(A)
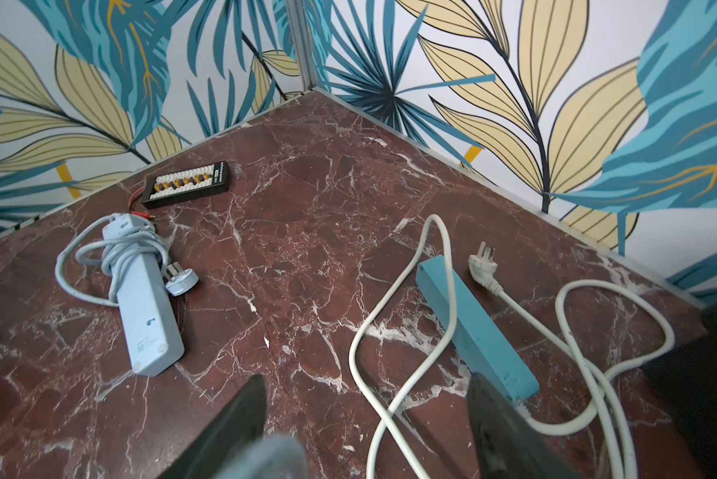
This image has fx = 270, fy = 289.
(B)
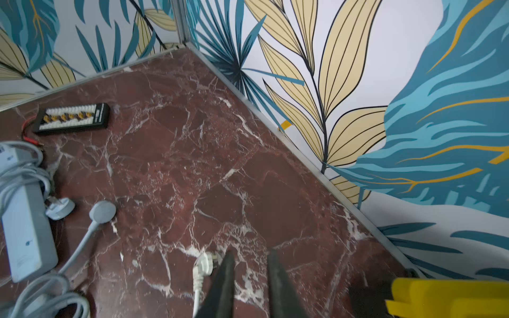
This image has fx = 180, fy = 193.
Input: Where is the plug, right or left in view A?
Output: left
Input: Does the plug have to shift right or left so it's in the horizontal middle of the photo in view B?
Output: right
